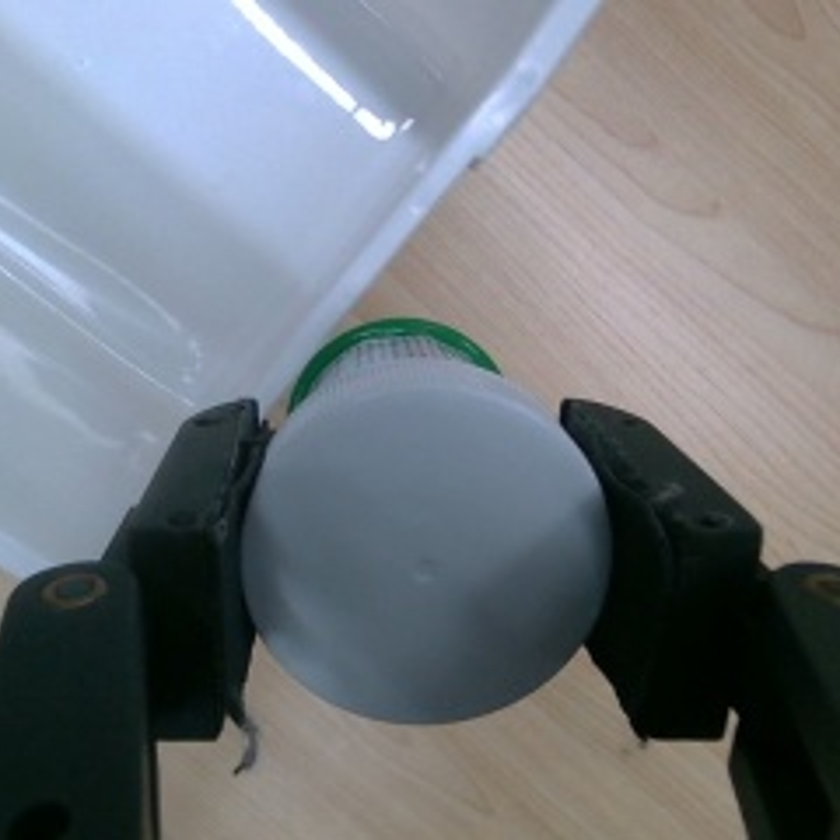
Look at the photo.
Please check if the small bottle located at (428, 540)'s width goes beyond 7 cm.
no
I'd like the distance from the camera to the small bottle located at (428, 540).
approx. 8.3 cm
